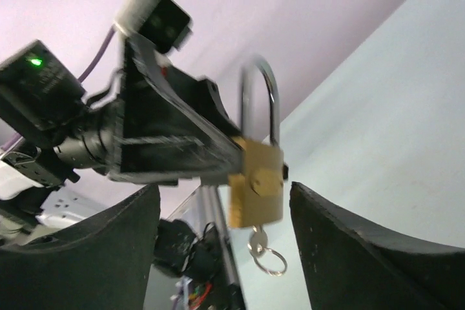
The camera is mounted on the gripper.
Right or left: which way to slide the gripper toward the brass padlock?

right

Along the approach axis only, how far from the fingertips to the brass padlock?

approx. 0.3 inches

